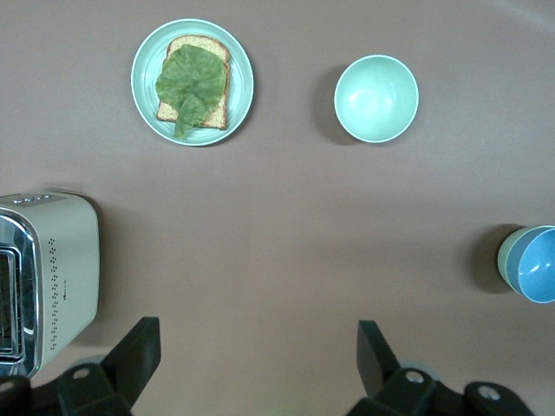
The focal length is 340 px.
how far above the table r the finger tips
18 inches

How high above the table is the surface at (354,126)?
1 inch

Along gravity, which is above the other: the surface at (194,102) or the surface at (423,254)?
The surface at (194,102)

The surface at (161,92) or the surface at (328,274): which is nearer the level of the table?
The surface at (328,274)

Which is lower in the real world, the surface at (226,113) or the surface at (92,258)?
The surface at (226,113)

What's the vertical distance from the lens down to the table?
24 inches

